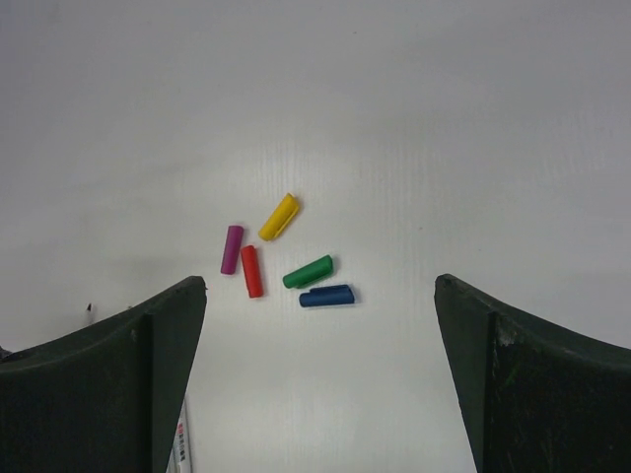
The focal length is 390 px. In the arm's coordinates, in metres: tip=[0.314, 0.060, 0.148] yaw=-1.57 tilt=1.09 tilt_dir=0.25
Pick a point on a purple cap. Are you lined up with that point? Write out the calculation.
Purple cap: pixel (235, 231)
Spot straight below the gripper: (401, 288)
Offset right in the image ≈ -0.135 m
Offset up in the image ≈ 0.048 m
Image right, in the arm's axes = (cos(yaw), sin(yaw)) = (cos(-1.57), sin(-1.57)) = (0.001, -1.000)
Image up, in the arm's axes = (-sin(yaw), cos(yaw)) = (1.000, 0.001)
Move = offset right × image right + offset up × image up = -0.135 × (0.001, -1.000) + 0.048 × (1.000, 0.001) = (0.048, 0.135) m
Goal = tip + move = (0.314, 0.060) + (0.048, 0.135) = (0.362, 0.195) m
Length of the move = √(0.048² + 0.135²) = 0.143 m
Lined up (within 0.02 m)? 0.143 ≥ 0.02, so no
